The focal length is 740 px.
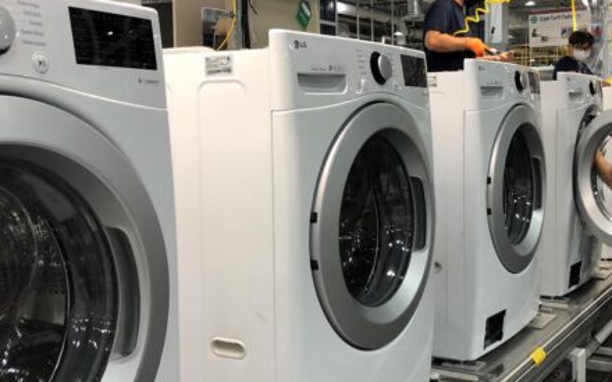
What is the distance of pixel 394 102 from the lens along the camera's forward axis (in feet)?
6.55

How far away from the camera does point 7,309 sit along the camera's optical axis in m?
1.32

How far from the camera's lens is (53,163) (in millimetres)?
1144

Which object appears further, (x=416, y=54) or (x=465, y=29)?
(x=465, y=29)

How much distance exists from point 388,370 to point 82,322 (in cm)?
97

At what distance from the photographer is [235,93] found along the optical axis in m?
1.70

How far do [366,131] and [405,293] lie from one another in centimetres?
54

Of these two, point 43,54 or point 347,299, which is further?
point 347,299

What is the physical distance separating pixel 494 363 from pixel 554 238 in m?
1.12

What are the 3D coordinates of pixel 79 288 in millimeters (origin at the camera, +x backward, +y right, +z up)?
(-1310, -397, -171)

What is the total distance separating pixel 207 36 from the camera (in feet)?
7.80

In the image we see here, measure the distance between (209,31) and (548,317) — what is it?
6.38ft

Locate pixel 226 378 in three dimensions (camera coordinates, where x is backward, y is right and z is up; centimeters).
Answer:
(-176, -19, -45)

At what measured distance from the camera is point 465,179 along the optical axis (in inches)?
101

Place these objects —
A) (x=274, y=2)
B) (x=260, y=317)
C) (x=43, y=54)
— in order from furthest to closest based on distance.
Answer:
(x=274, y=2) → (x=260, y=317) → (x=43, y=54)

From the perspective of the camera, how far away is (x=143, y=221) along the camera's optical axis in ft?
4.17

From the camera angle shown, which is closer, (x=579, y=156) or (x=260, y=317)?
(x=260, y=317)

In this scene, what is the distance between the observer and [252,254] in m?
1.70

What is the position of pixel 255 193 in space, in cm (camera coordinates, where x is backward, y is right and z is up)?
(-168, -11, -1)

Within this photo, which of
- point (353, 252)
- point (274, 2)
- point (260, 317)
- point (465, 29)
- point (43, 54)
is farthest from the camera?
point (465, 29)

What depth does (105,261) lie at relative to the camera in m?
1.28

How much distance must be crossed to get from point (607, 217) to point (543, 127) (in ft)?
1.80

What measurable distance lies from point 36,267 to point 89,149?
284 millimetres
